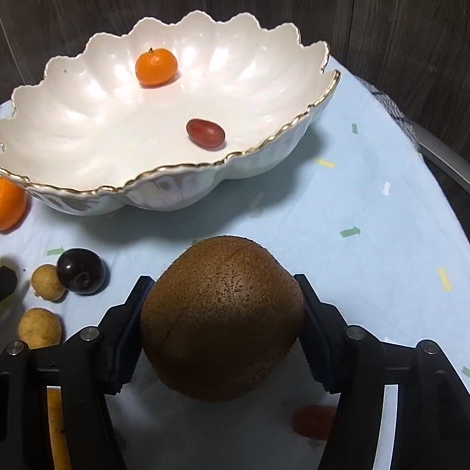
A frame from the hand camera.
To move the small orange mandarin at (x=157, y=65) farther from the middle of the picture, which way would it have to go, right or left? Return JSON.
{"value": "left"}
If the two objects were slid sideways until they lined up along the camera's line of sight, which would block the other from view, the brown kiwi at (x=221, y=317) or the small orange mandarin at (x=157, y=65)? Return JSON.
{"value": "the brown kiwi"}
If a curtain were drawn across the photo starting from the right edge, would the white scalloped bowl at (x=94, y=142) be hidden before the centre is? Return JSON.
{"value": "no"}
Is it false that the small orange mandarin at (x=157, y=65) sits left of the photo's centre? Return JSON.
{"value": "no"}
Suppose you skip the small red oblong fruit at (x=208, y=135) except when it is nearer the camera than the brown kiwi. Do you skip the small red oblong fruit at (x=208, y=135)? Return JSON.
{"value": "yes"}
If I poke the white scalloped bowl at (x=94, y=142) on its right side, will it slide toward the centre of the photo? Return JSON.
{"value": "no"}
